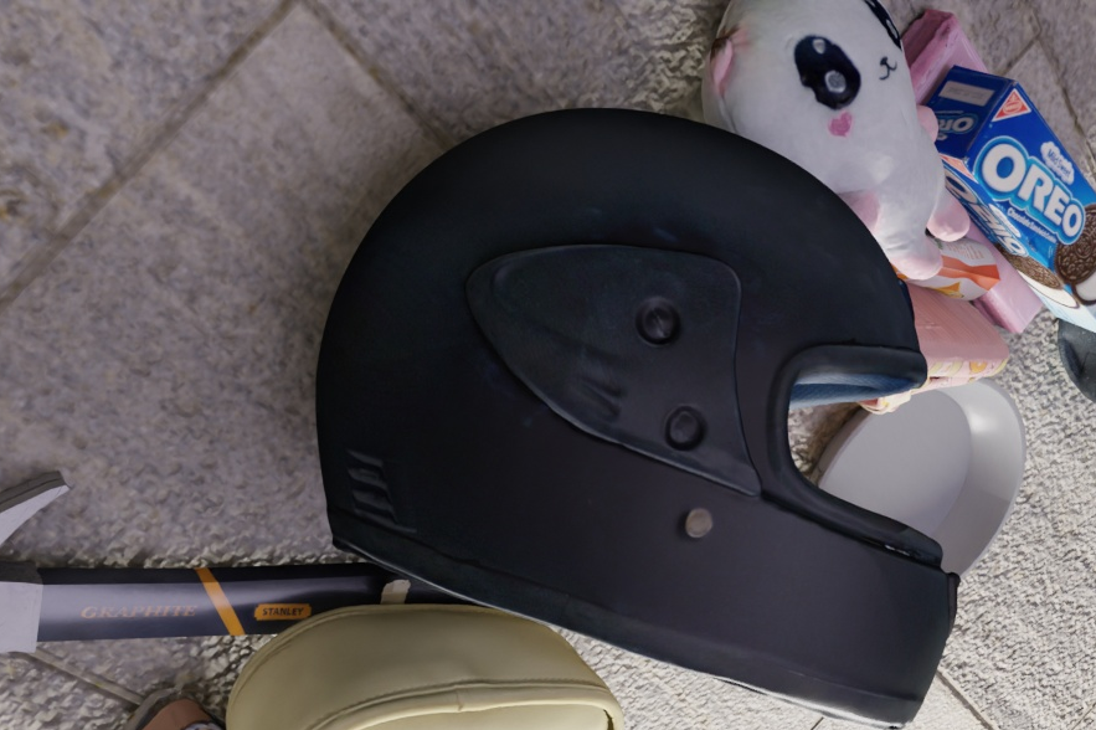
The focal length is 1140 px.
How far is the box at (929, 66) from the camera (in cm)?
74.9
